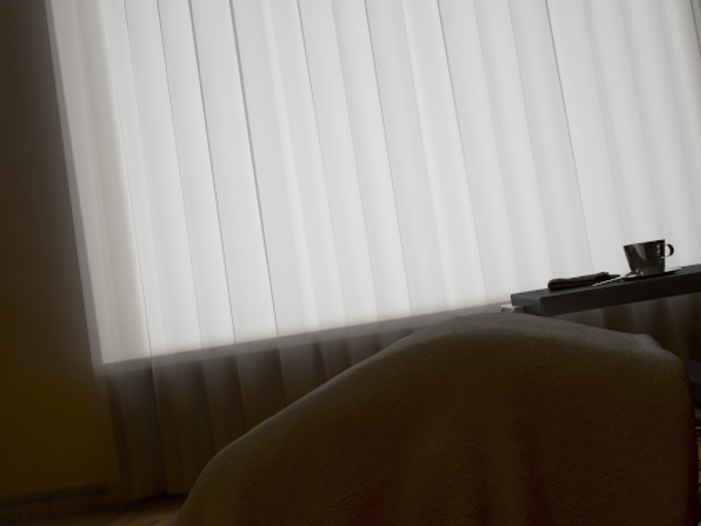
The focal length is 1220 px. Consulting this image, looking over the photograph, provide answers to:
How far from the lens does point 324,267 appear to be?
3.84 metres

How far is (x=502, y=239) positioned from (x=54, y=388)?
156 cm

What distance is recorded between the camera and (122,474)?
13.0 ft

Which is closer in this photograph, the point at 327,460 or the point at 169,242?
the point at 327,460

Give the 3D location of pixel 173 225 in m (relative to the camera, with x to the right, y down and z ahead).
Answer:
(-0.57, -0.12, 3.93)

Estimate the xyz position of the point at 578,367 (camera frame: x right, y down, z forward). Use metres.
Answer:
(0.36, 0.16, 1.90)

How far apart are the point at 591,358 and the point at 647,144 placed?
189cm

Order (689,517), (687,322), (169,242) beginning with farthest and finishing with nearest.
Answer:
(169,242) → (687,322) → (689,517)

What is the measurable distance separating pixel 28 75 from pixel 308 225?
1.10 meters

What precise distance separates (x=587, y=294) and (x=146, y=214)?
1.75 m

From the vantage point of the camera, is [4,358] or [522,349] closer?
[522,349]

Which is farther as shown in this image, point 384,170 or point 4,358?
point 4,358

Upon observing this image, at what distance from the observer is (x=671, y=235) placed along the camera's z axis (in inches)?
144

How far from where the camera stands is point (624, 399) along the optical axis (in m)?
1.88

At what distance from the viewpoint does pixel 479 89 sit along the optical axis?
377 centimetres

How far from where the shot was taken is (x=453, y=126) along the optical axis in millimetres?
3790

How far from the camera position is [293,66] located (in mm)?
3842

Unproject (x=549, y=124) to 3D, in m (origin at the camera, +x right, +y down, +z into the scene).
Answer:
(0.61, -0.43, 3.72)

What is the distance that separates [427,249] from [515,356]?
1868 millimetres

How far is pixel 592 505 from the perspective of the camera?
74.4 inches

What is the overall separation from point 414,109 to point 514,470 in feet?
6.74

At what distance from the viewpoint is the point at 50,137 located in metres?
4.06

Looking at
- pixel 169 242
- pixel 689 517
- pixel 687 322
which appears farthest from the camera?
pixel 169 242
